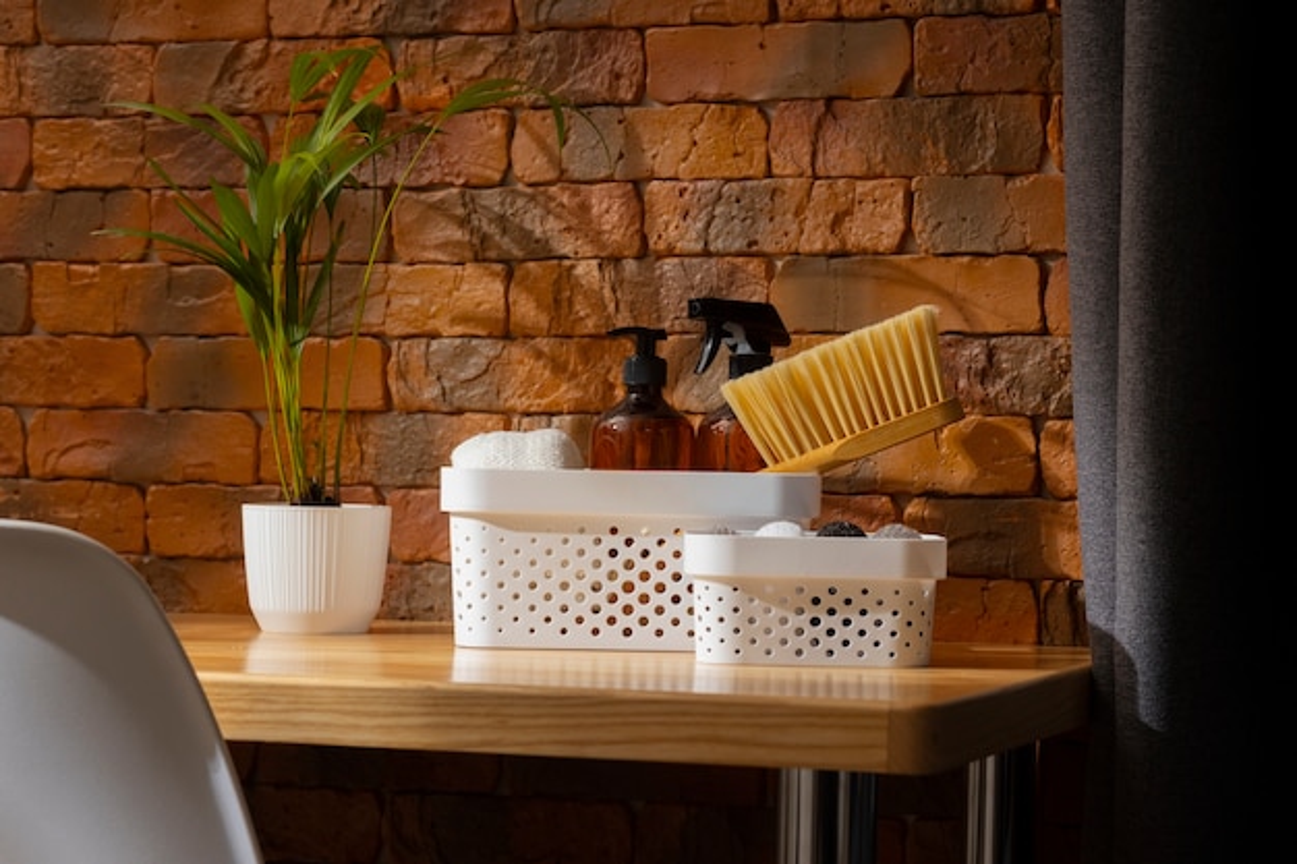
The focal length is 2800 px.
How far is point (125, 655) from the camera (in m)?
1.537
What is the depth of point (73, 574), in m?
1.520
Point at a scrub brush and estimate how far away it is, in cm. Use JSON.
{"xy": [846, 396], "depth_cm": 209.8}
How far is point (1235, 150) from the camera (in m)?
1.964
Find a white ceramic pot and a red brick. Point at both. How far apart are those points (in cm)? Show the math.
White ceramic pot: at (315, 566), depth ≈ 219.0 cm
Red brick: at (910, 289), depth ≈ 227.8 cm
Offset across the image ≈ 52.2 cm
Depth offset = 227.8 - 219.0 = 8.8 cm
Distance = √(offset across the image² + depth offset²) = √(52.2² + 8.8²) = 52.9 cm
